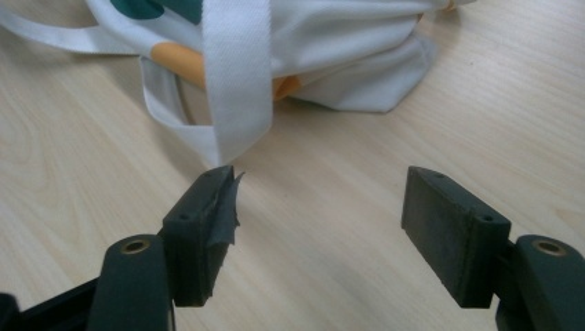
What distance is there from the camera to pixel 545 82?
210 mm

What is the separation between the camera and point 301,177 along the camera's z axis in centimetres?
17.8

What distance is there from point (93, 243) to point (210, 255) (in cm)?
13.0

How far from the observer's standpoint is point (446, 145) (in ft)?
0.608

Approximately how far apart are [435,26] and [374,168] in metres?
0.153

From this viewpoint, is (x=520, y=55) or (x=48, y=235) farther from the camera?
(x=520, y=55)

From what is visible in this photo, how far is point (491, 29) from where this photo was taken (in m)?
0.243

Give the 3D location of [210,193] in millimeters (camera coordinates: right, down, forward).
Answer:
(-21, 7, 78)

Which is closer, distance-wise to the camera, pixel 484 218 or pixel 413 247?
pixel 484 218

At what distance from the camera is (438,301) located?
0.461ft

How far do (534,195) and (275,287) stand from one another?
151 mm

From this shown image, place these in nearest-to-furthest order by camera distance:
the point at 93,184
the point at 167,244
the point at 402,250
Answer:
the point at 167,244
the point at 402,250
the point at 93,184

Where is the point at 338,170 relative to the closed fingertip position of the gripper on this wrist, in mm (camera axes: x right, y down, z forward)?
(19, -4, 67)

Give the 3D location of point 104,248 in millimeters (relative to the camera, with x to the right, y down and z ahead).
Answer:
(-102, 45, 162)

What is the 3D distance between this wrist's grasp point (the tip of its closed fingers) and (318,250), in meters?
0.057

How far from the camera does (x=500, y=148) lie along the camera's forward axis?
0.183 m

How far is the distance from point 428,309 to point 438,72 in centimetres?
16.3

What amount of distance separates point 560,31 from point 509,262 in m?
0.273

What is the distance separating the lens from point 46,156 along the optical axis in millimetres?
195

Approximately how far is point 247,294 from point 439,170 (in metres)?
0.128

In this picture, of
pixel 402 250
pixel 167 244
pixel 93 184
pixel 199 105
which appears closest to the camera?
pixel 167 244

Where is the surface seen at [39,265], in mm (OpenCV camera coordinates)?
(-135, 53, 159)

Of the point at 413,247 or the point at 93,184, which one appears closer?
the point at 413,247

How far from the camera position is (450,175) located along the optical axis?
0.173m

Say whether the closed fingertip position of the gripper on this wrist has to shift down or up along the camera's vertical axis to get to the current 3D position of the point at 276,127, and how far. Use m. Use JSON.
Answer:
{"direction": "up", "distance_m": 0.031}

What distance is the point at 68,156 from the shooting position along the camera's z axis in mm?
194

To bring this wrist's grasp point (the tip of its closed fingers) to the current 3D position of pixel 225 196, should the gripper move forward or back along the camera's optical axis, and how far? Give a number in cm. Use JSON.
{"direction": "back", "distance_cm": 2.7}
